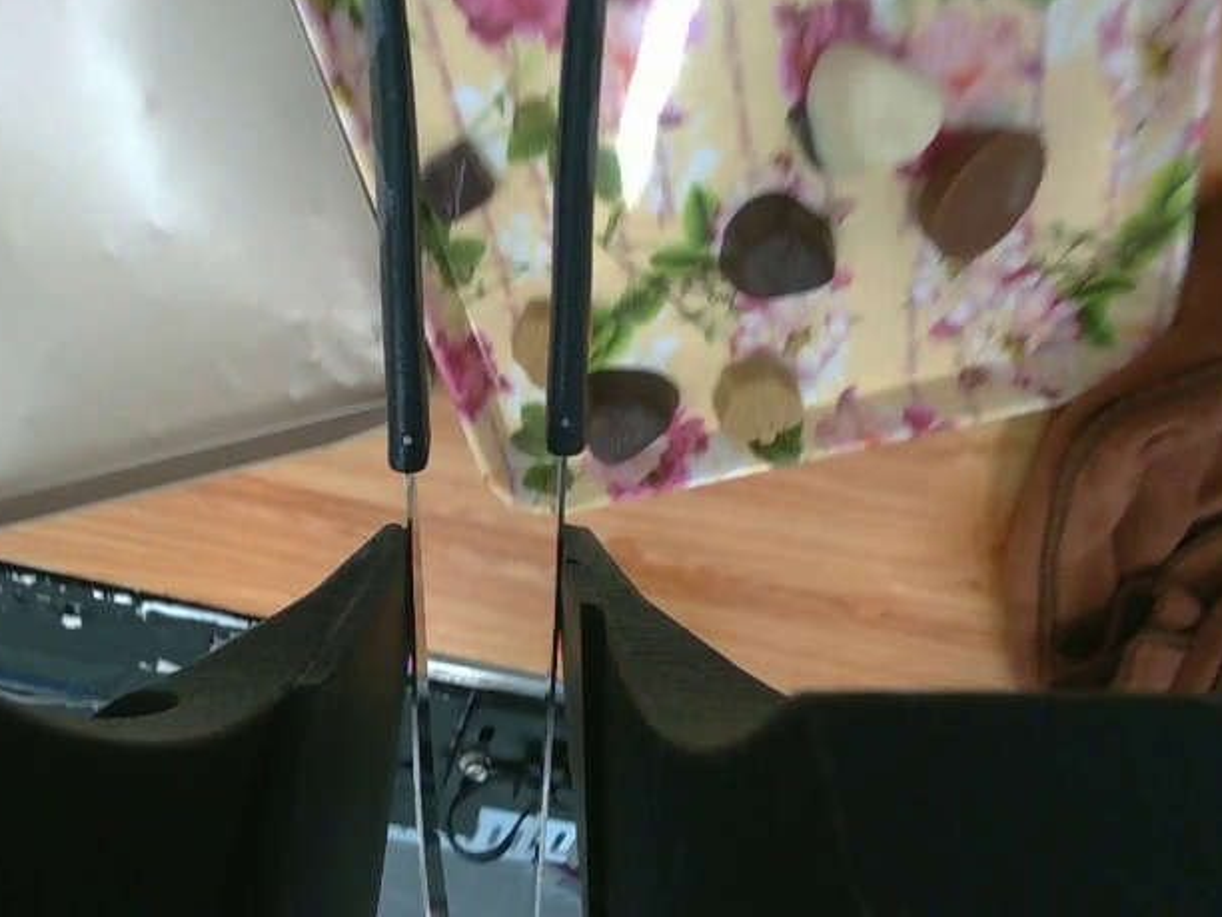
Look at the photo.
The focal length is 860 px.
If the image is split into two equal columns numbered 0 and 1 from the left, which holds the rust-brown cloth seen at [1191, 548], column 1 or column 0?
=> column 1
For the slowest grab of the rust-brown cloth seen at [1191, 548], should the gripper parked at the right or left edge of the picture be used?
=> left
